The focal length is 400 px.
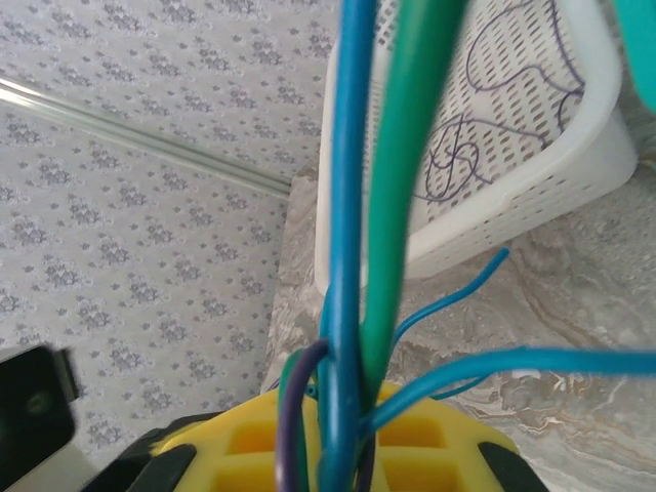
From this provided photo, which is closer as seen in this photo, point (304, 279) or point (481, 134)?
point (481, 134)

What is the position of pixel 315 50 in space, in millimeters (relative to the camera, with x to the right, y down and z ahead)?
(-21, -283, 575)

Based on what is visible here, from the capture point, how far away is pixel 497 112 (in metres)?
0.35

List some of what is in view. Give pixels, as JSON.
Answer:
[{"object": "thin dark cable", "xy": [455, 159]}]

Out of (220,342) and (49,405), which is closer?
(49,405)

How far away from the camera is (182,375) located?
707mm

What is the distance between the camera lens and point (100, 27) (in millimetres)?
572

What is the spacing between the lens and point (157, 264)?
741 mm

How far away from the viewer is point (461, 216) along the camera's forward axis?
0.22m

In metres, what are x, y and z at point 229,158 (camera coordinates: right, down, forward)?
(-0.212, -0.187, 0.847)

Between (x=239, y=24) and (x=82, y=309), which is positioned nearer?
(x=239, y=24)

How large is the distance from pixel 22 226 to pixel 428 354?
2.230 feet

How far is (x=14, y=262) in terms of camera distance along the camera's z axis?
636 millimetres

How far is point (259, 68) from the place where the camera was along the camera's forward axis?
61.5cm

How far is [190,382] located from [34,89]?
58.5 centimetres

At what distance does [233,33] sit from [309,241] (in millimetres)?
333

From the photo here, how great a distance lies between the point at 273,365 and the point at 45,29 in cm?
62.1

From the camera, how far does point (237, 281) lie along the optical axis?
80.7cm
